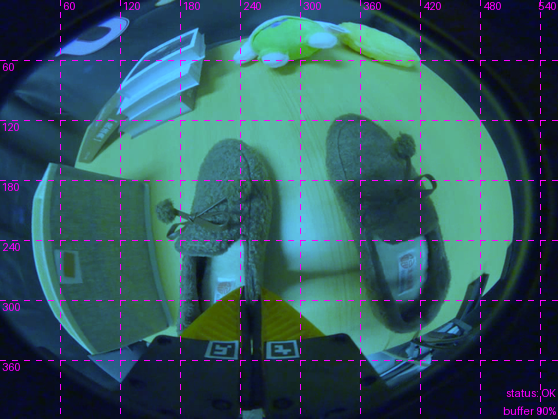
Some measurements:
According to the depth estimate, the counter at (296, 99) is 9.2 inches from the camera.
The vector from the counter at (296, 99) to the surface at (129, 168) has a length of 13.1 inches.
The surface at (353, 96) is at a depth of 8.6 inches.
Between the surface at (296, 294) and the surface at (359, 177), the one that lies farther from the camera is the surface at (296, 294).
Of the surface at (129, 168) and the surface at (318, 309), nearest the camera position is the surface at (318, 309).
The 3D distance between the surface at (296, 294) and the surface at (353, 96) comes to 12.4 inches.
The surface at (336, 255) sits 7.8 inches from the camera.
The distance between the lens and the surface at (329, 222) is 8.1 inches.
